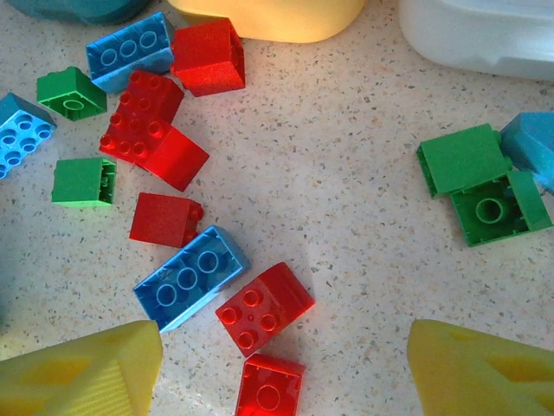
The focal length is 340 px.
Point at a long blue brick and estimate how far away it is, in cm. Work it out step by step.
Position in the image: (190, 278)
Opposite edges: (173, 256), (209, 301)
Span in the image = sqrt((209 - 173)^2 + (301 - 256)^2) = 58 px
Physical span: about 3.4 cm
Depth = focal length * physical span / span in the image = 340 * 3.4 / 58 = 19.9 cm
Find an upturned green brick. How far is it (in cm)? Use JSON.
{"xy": [498, 208], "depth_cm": 17.3}
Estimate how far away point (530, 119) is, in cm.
16.7
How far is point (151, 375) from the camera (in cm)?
8.8
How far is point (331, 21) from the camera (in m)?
0.208
